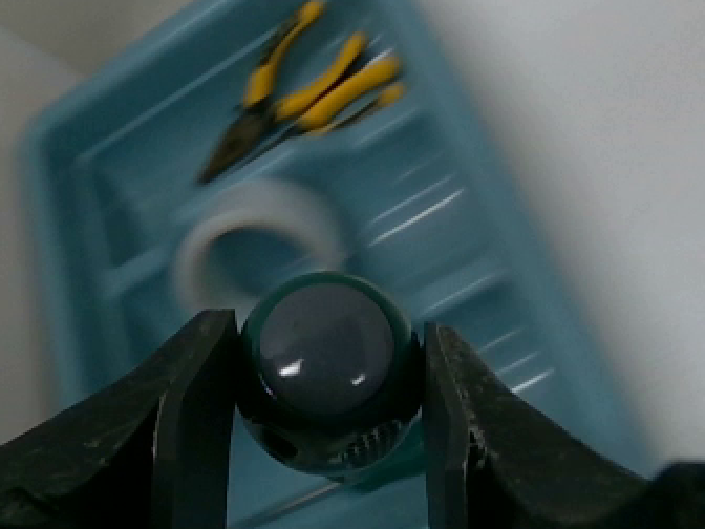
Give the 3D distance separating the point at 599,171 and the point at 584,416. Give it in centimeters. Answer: 18.0 centimeters.
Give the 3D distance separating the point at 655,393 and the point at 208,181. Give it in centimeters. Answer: 33.9 centimeters.
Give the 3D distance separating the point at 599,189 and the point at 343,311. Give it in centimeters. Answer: 38.3 centimeters.
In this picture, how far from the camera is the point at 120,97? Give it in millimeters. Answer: 574 millimeters.
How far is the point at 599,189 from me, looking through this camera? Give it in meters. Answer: 0.486 meters.
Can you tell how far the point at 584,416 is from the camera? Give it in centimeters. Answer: 36.5 centimeters.
